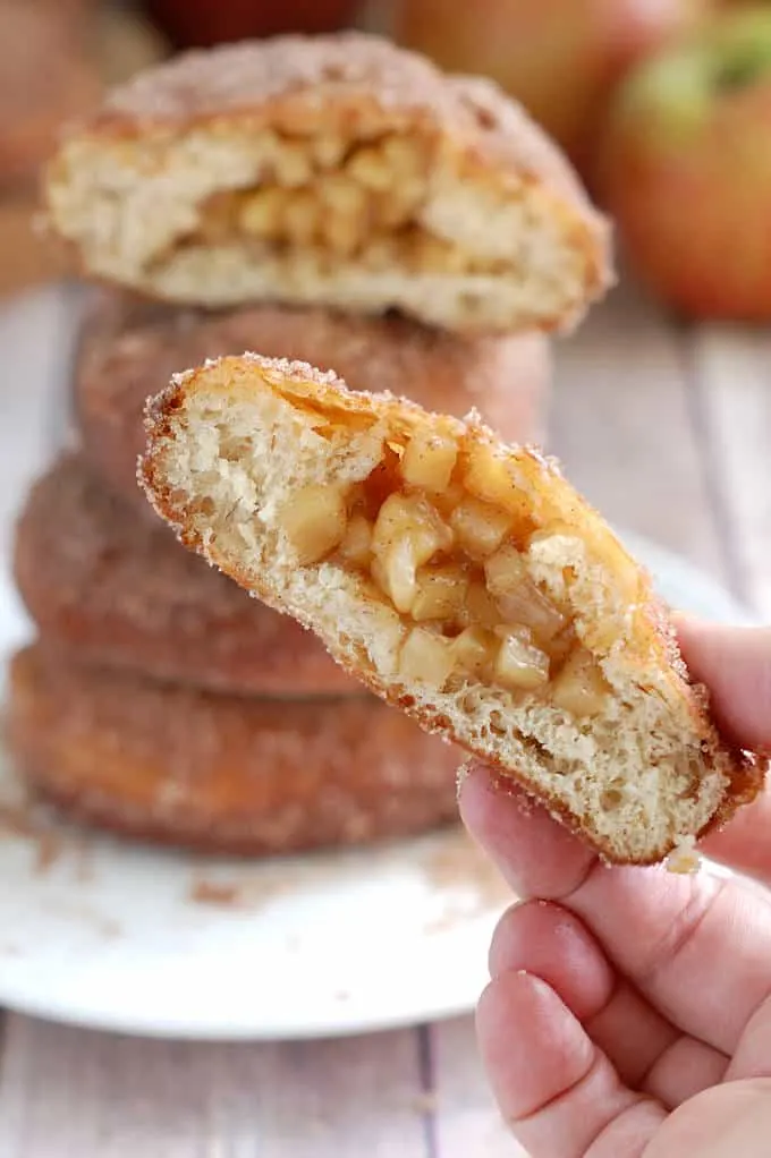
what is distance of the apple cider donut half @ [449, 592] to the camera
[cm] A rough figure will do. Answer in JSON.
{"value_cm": 29}

